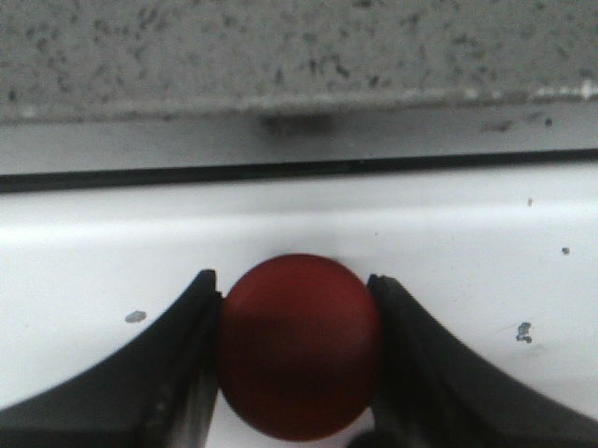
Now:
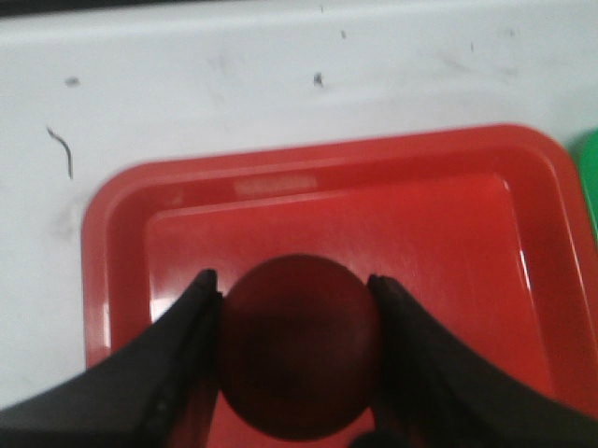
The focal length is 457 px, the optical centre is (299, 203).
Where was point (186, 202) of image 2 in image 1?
out of view
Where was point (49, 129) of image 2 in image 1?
hidden
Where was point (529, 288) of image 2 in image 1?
out of view
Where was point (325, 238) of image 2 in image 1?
out of view
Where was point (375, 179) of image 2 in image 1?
out of view
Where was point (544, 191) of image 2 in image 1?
out of view
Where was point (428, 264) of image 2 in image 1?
out of view
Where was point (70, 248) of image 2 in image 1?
out of view
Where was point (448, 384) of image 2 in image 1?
on the gripper
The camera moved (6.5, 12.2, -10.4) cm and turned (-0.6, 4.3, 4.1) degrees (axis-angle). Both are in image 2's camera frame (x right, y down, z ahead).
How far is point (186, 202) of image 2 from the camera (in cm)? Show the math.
Match in image 1: out of view, so can't triangulate
Depth by eye: about 25.3 cm
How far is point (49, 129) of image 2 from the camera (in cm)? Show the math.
Match in image 1: hidden, so can't triangulate
Depth by eye: about 26.8 cm
